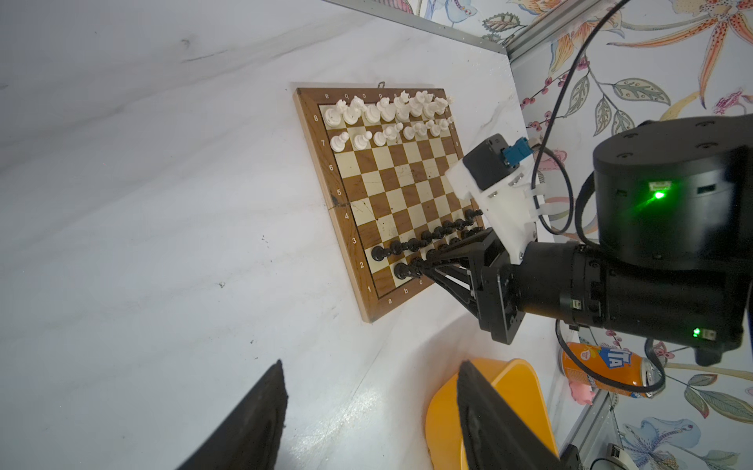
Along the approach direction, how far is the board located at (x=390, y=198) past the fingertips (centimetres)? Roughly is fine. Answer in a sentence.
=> The board lies ahead of the gripper tips, along the gripper axis, by 24 cm.
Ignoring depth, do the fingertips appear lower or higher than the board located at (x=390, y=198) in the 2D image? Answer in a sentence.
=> In the 2D image, the fingertips appear lower than the board located at (x=390, y=198).
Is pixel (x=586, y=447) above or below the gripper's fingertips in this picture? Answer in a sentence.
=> In the picture, pixel (x=586, y=447) is below the gripper's fingertips.
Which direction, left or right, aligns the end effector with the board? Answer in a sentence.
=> To reach the board, the hand has to go right.
